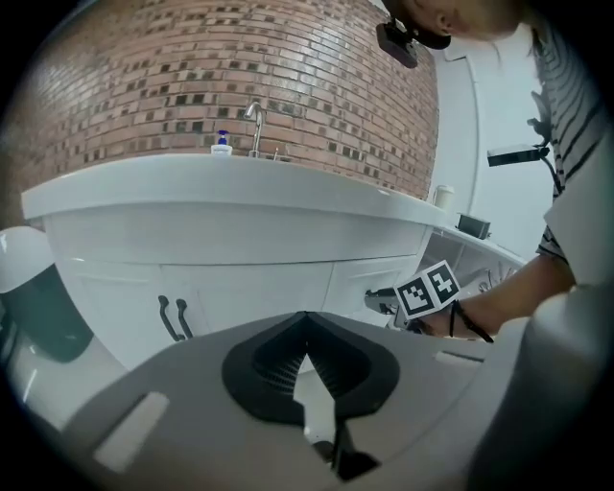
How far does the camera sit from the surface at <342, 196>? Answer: 0.178 metres.
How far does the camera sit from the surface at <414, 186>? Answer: 0.930 metres.
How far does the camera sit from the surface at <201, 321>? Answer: 0.214 metres.
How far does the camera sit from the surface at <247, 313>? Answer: 0.241 metres.
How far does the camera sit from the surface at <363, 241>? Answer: 0.263 metres.
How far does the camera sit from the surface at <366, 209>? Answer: 0.199 metres.
